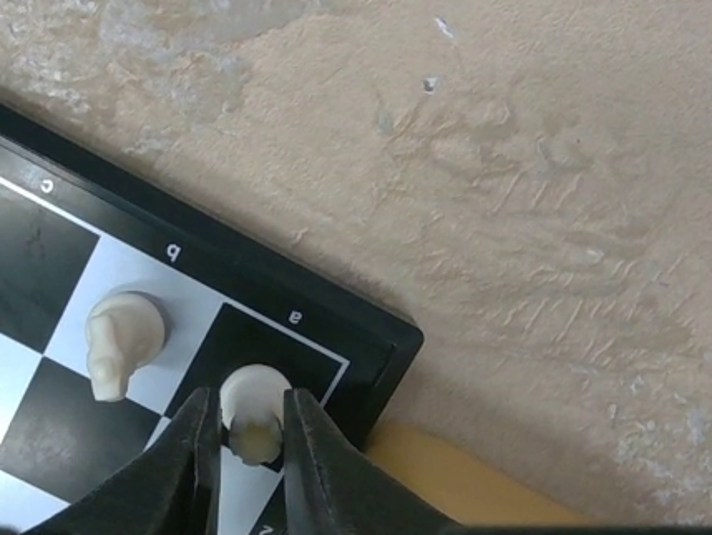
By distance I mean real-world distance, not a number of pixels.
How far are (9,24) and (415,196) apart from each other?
105 millimetres

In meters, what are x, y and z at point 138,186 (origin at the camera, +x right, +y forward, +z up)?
(-0.049, 0.159, 0.018)

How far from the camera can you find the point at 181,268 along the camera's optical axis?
161 millimetres

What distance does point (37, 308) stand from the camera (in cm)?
15.8

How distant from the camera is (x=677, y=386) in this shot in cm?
19.8

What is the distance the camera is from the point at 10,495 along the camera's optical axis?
0.534 feet

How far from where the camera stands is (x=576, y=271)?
19.1cm

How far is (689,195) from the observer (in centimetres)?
19.2

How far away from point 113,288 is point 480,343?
3.66 inches

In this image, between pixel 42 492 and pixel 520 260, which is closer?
pixel 42 492

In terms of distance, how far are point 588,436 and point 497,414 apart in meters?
0.03

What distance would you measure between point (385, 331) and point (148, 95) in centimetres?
8.0

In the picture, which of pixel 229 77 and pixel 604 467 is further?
pixel 604 467

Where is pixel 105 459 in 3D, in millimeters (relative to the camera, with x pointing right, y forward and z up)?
(-60, 165, -46)

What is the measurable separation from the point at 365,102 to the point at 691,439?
12.3cm

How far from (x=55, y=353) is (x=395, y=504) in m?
0.11

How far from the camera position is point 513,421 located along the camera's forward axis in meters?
0.19

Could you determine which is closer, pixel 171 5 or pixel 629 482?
pixel 171 5

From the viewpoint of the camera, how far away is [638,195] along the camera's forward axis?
0.19 meters

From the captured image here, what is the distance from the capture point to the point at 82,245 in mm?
158

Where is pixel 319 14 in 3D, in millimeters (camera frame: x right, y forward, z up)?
(-9, 174, 59)
